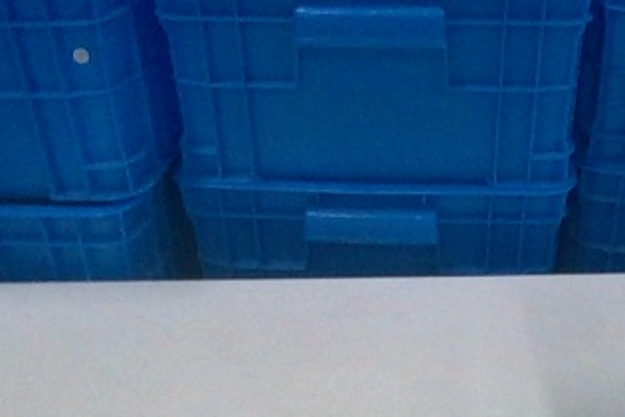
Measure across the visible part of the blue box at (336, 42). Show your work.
True size ≈ 28.7 cm
Edge pixels: (171, 42), (578, 42)
Apparent size = 578 − 171 = 407 px
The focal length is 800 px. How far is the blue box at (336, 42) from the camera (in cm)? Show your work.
Depth = focal length × true size ÷ apparent size = 800 × 28.7 ÷ 407 = 56.4 cm
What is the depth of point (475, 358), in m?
0.514
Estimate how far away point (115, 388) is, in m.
0.492
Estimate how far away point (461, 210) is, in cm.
62.3
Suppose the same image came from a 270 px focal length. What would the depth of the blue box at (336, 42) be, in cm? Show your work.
Depth = focal length × true size ÷ apparent size = 270 × 28.7 ÷ 407 = 19.0 cm
